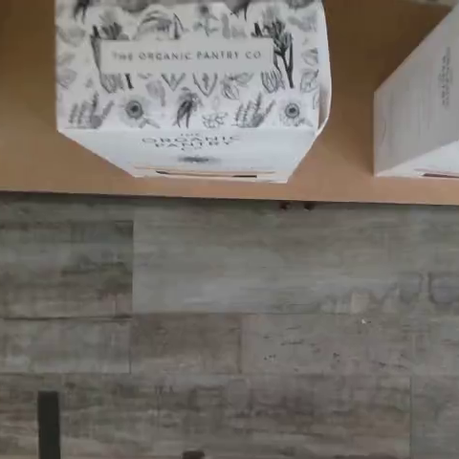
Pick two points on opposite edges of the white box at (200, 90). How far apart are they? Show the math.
Actual size ≈ 12.3 cm
Edge pixels: (57, 90), (330, 90)
Size in the image = 330 - 57 = 273 px
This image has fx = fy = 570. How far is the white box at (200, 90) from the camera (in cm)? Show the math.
Depth = focal length * actual size / size in the image = 570 * 12.3 / 273 = 25.7 cm
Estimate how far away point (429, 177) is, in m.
0.415
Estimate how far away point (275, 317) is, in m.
0.517
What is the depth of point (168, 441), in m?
0.514
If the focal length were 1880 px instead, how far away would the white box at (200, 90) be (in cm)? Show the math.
Depth = focal length * actual size / size in the image = 1880 * 12.3 / 273 = 84.7 cm
